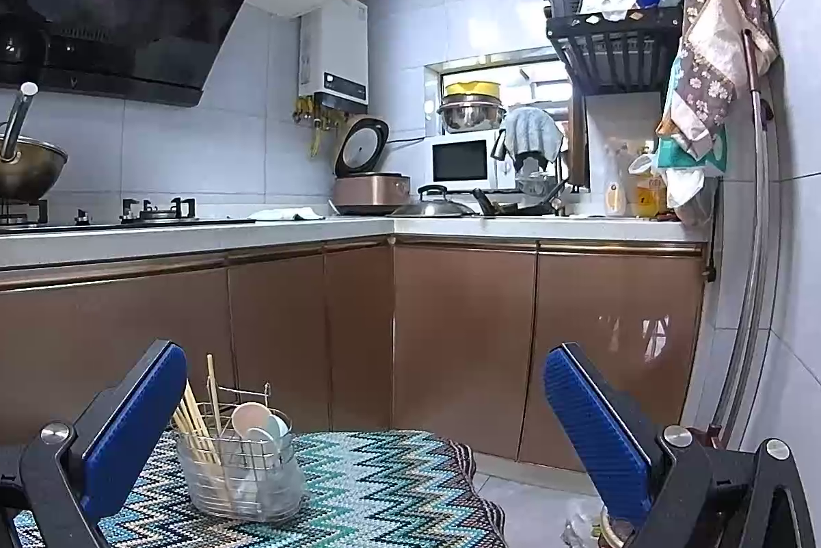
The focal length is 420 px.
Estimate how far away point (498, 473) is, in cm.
107.1
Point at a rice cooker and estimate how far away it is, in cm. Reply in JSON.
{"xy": [361, 192], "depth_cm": 169.6}
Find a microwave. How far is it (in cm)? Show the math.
Position in the image: (460, 165)
Endpoints: (468, 132), (472, 190)
Size in the image = sqrt((472 - 468)**2 + (190 - 132)**2) = 58 px
Actual size ~ 24.2 cm
Distance = focal length * actual size / size in the image = 420 * 24.2 / 58 = 175.2 cm
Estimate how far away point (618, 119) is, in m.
1.341
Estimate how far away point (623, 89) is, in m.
1.291
